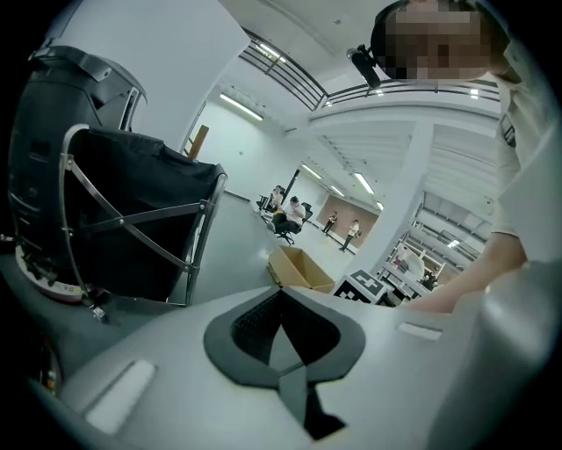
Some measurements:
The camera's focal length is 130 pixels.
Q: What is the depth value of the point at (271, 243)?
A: 2.1 metres
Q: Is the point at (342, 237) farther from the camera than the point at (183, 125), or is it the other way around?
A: The point at (342, 237)
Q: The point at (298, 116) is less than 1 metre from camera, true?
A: No
